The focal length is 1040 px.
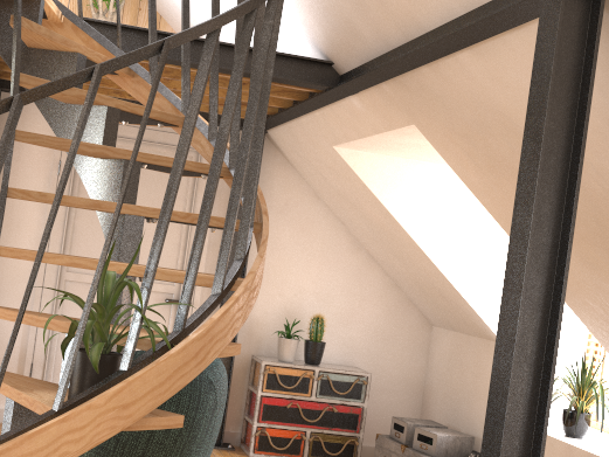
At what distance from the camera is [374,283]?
26.3ft

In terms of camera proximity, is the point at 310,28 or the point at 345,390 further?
the point at 345,390

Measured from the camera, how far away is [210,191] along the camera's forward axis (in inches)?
136

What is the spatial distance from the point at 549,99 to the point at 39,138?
2009 millimetres

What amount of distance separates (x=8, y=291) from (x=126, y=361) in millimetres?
4420

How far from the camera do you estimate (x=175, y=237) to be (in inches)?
300

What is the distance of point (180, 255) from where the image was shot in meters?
7.62

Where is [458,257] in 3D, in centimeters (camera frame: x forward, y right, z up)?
(685, 101, -19)

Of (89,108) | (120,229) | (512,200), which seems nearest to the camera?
(89,108)

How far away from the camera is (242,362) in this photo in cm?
776

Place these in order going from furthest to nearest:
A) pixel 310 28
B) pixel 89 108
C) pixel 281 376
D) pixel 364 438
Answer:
1. pixel 364 438
2. pixel 281 376
3. pixel 310 28
4. pixel 89 108

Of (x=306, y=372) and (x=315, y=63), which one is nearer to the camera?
(x=315, y=63)

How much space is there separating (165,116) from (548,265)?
213 cm

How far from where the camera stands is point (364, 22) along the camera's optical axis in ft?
15.6

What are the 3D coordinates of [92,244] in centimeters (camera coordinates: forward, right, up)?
(747, -154, -12)

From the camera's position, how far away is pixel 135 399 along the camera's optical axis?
10.3ft

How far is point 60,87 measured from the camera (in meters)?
3.01

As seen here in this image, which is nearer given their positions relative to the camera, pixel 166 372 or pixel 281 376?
pixel 166 372

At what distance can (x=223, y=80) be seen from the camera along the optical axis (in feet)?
19.7

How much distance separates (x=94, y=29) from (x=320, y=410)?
11.8 feet

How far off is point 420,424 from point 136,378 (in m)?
4.41

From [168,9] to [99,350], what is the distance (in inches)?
178

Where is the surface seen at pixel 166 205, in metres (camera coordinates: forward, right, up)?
(3.29, -0.44, 0.07)
